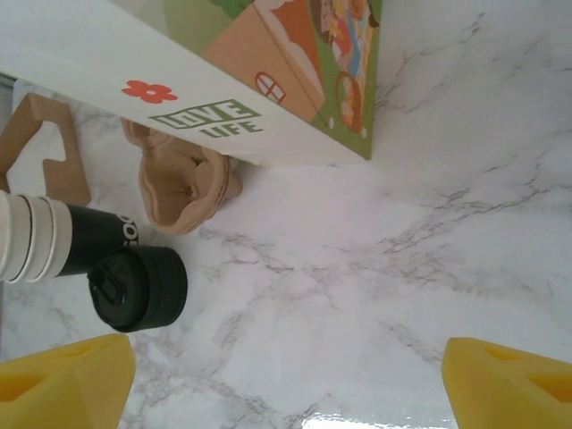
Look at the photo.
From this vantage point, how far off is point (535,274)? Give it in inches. ~8.2 in
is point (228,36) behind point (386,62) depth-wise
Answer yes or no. no
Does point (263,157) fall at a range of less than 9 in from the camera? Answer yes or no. no
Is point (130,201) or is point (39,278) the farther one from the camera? point (130,201)
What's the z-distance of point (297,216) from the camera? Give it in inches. ~12.2 in
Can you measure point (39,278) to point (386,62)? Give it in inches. ~14.5 in
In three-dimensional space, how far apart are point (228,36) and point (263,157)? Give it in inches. ~5.8 in
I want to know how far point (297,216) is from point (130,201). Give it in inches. ~10.1 in
